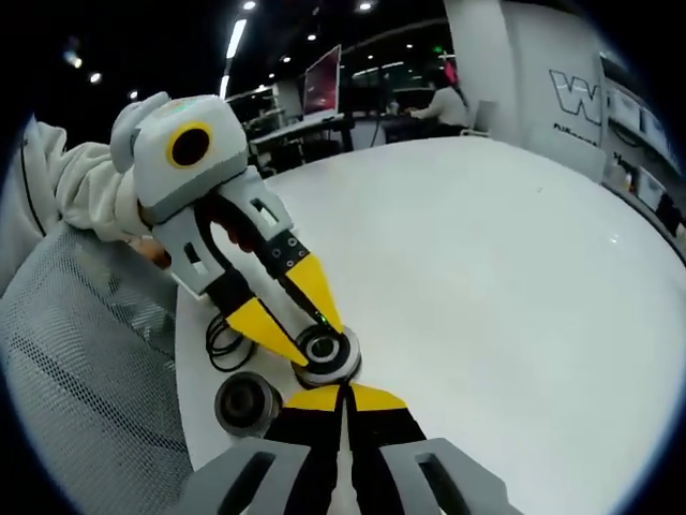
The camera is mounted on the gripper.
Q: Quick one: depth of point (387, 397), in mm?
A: approx. 86 millimeters
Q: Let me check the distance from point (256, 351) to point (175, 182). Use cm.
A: approx. 12.8 centimeters
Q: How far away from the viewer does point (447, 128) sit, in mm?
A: approx. 1592 millimeters
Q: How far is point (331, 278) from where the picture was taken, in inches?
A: approx. 7.9 inches
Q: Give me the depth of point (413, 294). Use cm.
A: approx. 17.3 centimeters
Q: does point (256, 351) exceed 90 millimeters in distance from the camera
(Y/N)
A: Y
